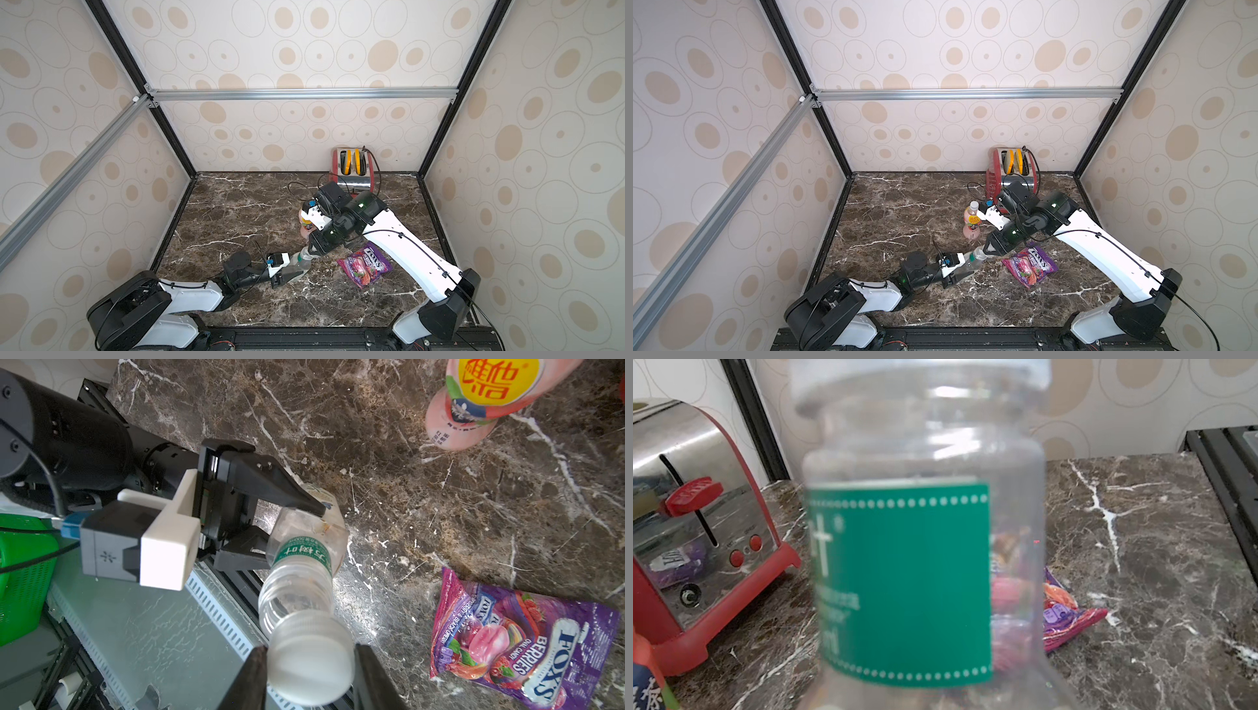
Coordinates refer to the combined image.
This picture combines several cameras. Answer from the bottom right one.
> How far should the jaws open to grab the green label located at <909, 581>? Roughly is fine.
0.03 meters, roughly.
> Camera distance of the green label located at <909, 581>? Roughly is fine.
Somewhere near 0.06 meters.
